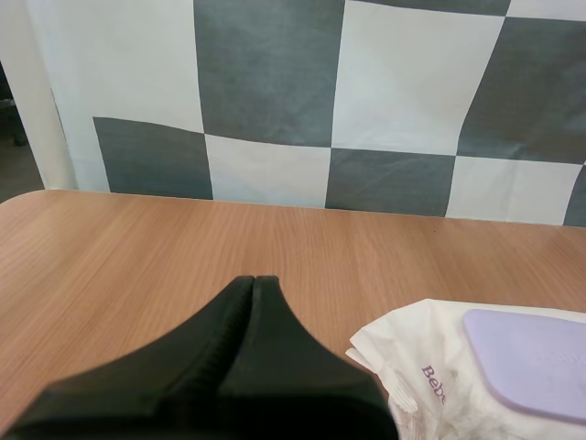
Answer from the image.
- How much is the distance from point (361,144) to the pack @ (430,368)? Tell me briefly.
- Taking depth into account, point (361,144) and the pack @ (430,368) are 277 mm apart.
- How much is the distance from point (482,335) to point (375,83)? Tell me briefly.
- Taking depth into account, point (482,335) and point (375,83) are 294 mm apart.
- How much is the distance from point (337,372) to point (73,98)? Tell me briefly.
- Taking depth into account, point (337,372) and point (73,98) are 482 mm apart.
